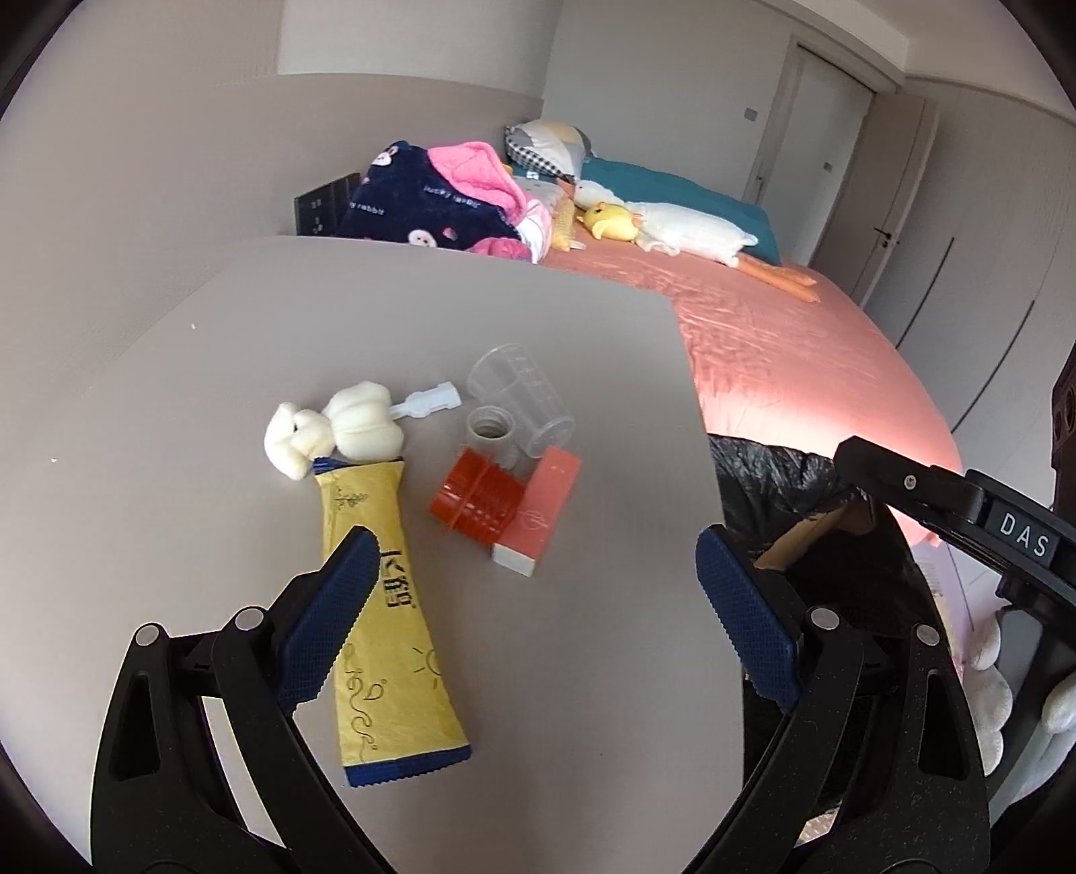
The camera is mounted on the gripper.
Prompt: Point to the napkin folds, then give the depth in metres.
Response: I don't see any napkin folds in this image.

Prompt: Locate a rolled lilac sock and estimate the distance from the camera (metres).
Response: I'd need a view that shows the rolled lilac sock, and this one doesn't.

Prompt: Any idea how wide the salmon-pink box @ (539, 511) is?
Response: 0.019 metres

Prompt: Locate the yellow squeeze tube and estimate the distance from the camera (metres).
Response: (384, 599), 0.140 metres

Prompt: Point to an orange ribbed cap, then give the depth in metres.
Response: (478, 498), 0.168 metres

